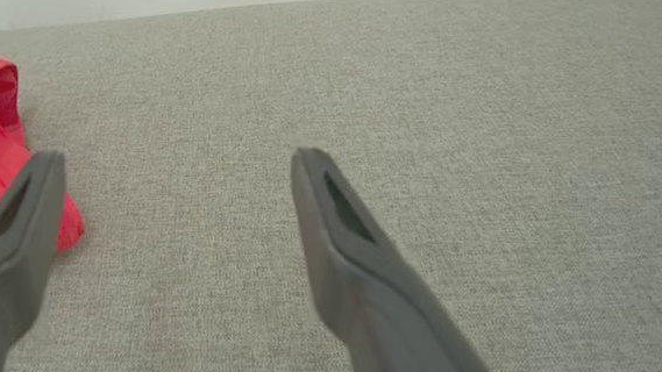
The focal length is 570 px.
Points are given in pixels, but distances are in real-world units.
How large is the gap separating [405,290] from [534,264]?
6.38 inches

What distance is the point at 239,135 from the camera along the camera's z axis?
0.914ft

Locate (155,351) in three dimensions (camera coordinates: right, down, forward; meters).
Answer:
(-0.059, 0.057, 0.195)

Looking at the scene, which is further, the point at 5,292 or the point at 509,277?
the point at 509,277

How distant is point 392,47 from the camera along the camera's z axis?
35.7cm

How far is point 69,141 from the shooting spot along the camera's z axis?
0.887 ft

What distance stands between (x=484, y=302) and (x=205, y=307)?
9.6 cm

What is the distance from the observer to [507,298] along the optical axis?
0.222 metres

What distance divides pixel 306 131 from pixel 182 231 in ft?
0.275

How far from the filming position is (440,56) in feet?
1.145

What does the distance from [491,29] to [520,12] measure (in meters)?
0.040

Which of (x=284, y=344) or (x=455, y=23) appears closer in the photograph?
(x=284, y=344)

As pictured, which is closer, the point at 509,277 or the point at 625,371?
the point at 625,371

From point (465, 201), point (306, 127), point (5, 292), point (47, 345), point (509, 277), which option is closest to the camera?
point (5, 292)

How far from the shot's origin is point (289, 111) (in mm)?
296

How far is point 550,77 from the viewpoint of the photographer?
332 millimetres

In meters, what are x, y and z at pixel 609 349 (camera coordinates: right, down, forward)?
(0.085, 0.050, 0.211)

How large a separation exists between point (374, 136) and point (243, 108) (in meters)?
0.068

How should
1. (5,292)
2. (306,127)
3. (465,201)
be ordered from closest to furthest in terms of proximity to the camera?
(5,292), (465,201), (306,127)

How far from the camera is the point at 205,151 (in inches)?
10.54

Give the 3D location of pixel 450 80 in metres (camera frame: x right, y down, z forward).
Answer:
(0.063, -0.057, 0.324)

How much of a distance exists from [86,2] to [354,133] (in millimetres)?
425

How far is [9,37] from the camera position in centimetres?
38.0
